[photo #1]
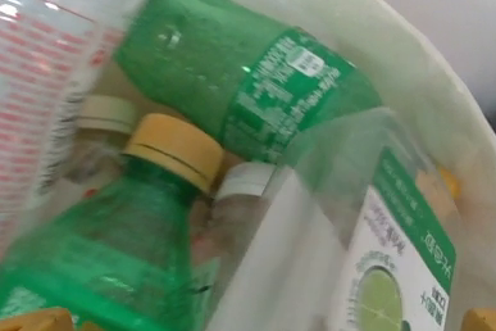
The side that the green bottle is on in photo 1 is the left.
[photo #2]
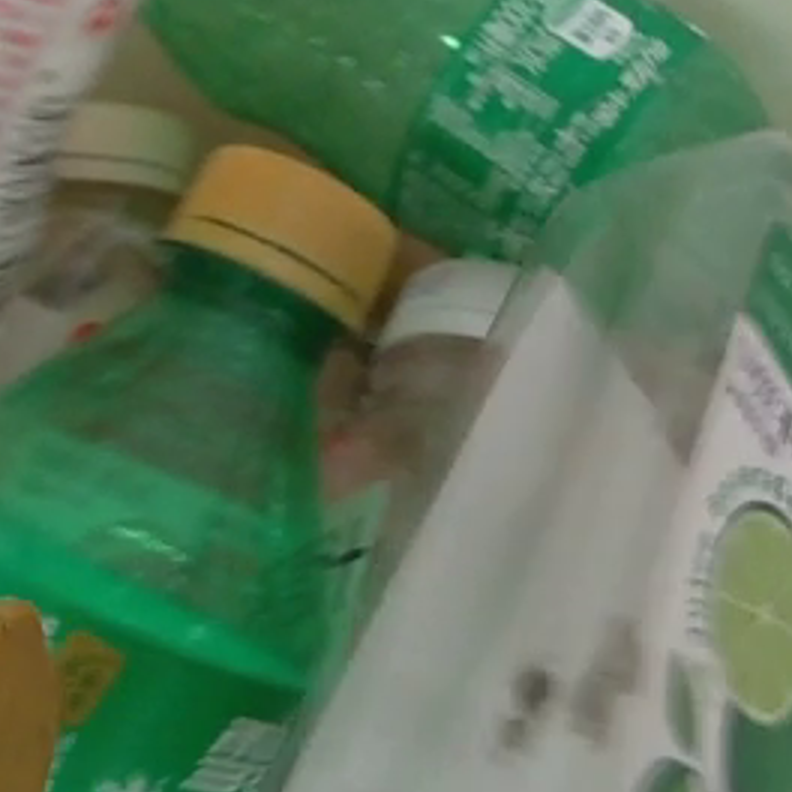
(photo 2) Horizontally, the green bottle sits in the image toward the left.
